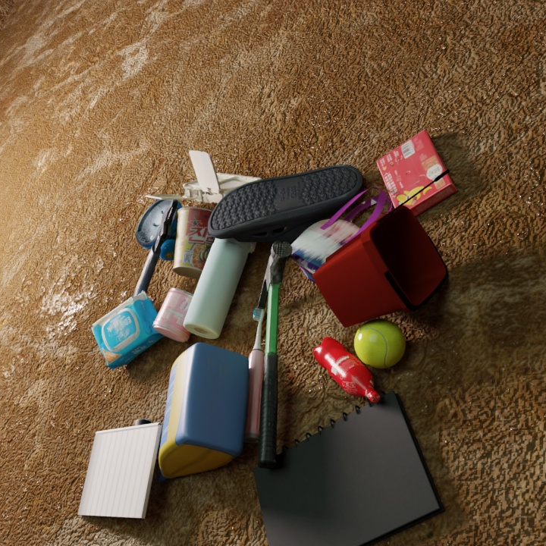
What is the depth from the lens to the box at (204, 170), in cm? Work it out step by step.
Opposite edges: (145, 196), (259, 177)
Actual span across the line of sight ≈ 21.1 cm
Apparent span = sqrt((259 - 145)^2 + (196 - 177)^2) = 116 px
Focal length ≈ 700 px
Distance = focal length * actual span / apparent span = 700 * 21.1 / 116 = 127.3 cm
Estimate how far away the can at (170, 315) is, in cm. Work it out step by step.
Opposite edges: (173, 287), (173, 340)
Actual span across the line of sight ≈ 9.2 cm
Apparent span = 340 - 287 = 53 px
Distance = focal length * actual span / apparent span = 700 * 9.2 / 53 = 121.5 cm
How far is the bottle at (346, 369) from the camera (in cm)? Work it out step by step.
Opposite edges: (320, 344), (379, 401)
Actual span across the line of sight ≈ 11.0 cm
Apparent span = sqrt((379 - 320)^2 + (401 - 344)^2) = 82 px
Distance = focal length * actual span / apparent span = 700 * 11.0 / 82 = 93.9 cm
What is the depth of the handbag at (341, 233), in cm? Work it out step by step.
Opposite edges: (301, 270), (384, 190)
Actual span across the line of sight ≈ 17.5 cm
Apparent span = sqrt((384 - 301)^2 + (270 - 190)^2) = 115 px
Distance = focal length * actual span / apparent span = 700 * 17.5 / 115 = 106.5 cm
